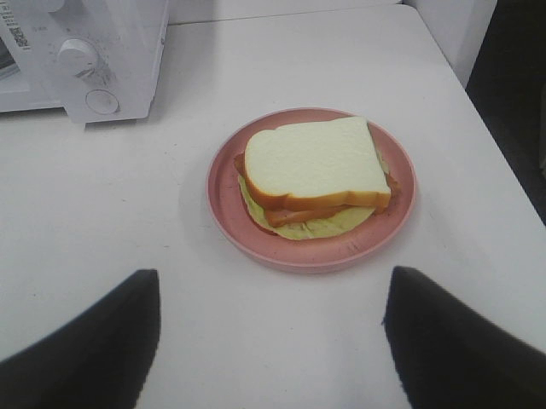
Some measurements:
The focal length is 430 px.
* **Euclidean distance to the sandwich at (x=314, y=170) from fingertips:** 29 centimeters
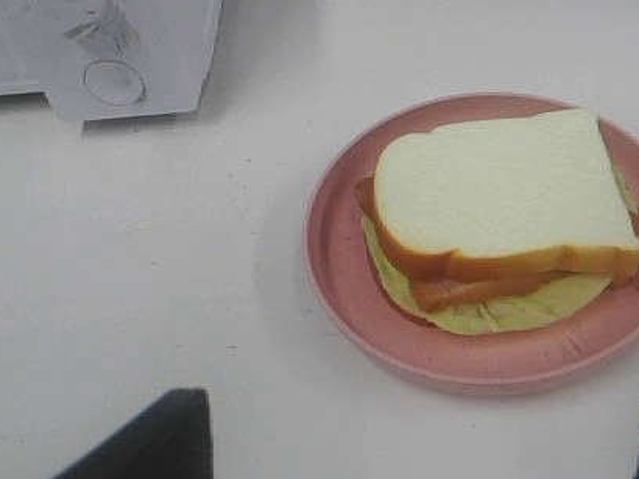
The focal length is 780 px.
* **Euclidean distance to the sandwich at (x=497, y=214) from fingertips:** 29 centimeters
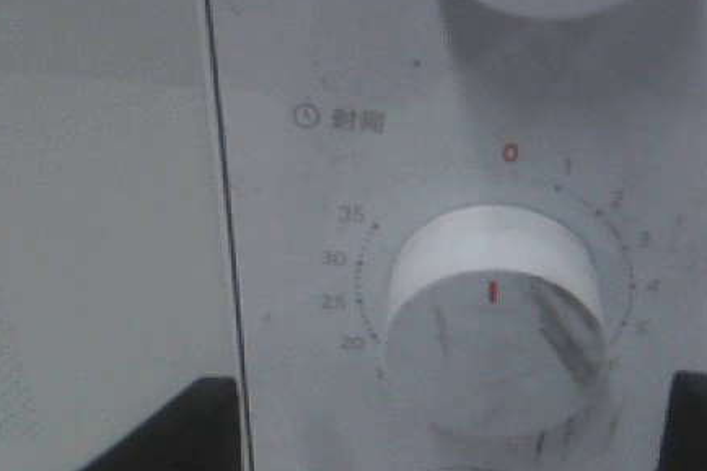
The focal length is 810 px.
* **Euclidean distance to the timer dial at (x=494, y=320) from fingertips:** 2 centimeters
